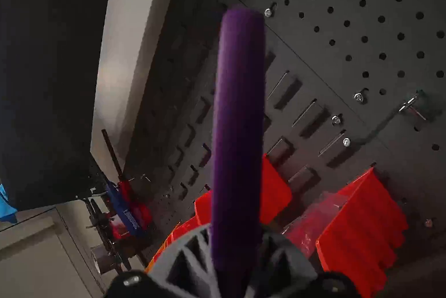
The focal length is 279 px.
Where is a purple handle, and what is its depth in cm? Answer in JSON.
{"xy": [238, 124], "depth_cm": 7.3}
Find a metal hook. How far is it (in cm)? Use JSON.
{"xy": [410, 105], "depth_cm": 25.7}
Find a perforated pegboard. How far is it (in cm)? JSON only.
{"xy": [426, 24], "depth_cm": 22.9}
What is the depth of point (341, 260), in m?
0.204
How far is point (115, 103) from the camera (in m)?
0.987
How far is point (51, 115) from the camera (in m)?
0.717
